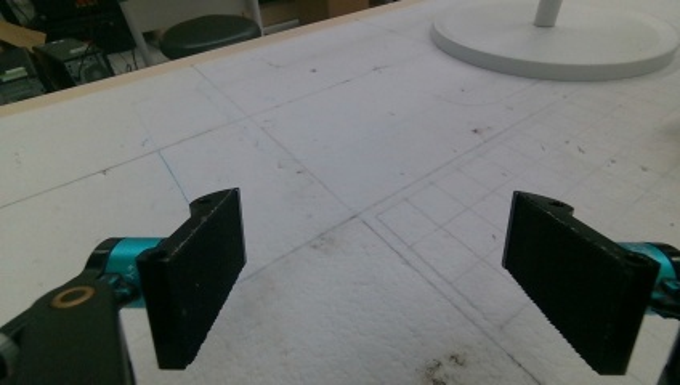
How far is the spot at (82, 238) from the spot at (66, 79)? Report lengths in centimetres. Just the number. 141.8
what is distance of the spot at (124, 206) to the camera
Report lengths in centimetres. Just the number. 17.9
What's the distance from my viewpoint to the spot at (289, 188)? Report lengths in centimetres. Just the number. 18.3
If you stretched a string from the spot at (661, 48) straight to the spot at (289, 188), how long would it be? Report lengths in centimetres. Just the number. 32.0
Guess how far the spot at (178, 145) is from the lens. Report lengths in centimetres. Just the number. 22.2
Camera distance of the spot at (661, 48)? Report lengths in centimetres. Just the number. 27.7
